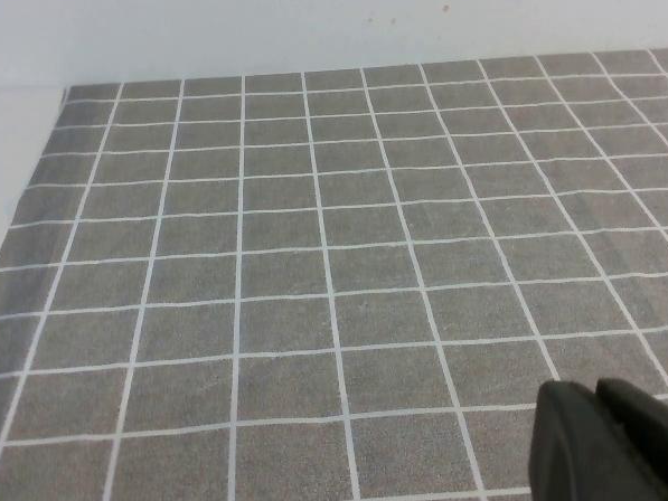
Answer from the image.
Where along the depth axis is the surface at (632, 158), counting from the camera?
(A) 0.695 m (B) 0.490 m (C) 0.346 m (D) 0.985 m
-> (B)
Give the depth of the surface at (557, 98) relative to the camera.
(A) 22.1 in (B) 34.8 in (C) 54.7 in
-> (A)
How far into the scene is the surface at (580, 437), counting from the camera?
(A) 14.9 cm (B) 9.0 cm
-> (B)
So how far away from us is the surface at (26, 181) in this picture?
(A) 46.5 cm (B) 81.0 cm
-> (A)
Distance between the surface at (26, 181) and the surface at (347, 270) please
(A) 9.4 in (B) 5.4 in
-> (A)
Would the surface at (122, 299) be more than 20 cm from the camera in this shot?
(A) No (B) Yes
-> (B)
